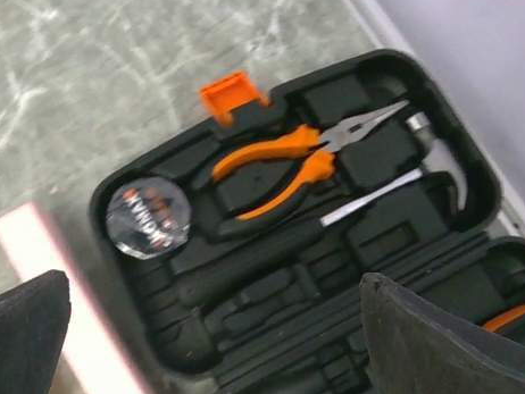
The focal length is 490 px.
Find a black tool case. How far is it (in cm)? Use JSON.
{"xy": [271, 342], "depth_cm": 29.8}
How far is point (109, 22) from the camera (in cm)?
37.8
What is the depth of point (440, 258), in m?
0.315
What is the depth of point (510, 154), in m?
0.380
